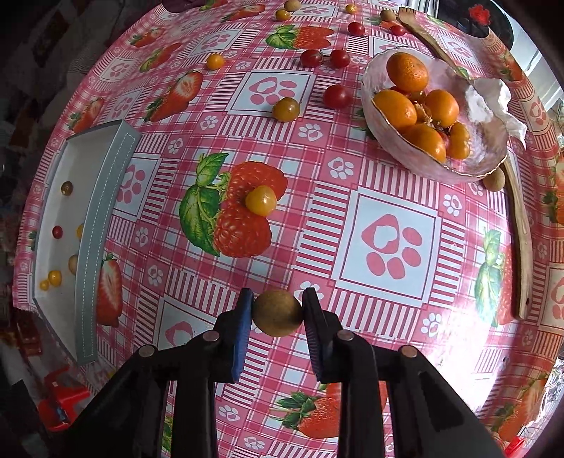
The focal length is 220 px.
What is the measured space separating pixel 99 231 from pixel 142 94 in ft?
0.70

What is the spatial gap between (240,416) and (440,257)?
0.672ft

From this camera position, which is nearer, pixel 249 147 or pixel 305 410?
pixel 305 410

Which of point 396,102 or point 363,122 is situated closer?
point 396,102

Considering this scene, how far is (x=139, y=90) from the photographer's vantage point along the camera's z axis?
22.7 centimetres

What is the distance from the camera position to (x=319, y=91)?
16.6 centimetres

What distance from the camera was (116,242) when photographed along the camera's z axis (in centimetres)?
18.4

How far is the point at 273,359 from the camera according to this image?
14.0 centimetres

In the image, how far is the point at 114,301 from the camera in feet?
0.57

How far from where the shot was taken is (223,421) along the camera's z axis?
0.14 metres

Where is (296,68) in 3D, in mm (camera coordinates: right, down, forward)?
(21, -182, 175)

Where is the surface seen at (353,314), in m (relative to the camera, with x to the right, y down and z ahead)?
(0.053, 0.051, 0.136)

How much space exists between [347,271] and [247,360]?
0.10 m

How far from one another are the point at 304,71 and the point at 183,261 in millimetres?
219

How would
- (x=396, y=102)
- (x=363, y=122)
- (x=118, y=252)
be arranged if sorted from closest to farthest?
(x=396, y=102), (x=363, y=122), (x=118, y=252)

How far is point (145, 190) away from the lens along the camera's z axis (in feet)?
0.61

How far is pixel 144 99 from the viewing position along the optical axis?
216 millimetres

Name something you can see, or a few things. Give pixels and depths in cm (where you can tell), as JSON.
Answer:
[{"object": "strawberry-print tablecloth", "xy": [394, 243], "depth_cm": 13.7}, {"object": "brown round fruit", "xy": [277, 313], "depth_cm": 10.7}, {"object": "glass bowl", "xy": [394, 148]}]
